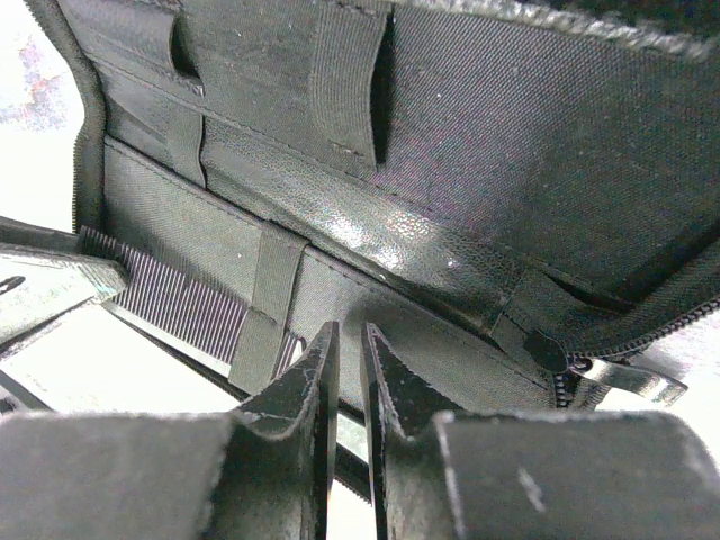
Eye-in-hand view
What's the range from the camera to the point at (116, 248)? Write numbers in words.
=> Eight inches
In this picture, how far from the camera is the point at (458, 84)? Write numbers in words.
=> Four inches
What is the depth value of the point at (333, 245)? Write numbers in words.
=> Six inches
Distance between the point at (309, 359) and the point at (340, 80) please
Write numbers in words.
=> Three inches
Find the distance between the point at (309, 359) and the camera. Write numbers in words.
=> Four inches
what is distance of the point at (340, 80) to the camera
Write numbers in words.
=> Four inches
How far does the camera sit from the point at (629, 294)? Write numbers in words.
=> Four inches
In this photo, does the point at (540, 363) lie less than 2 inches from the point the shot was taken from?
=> No
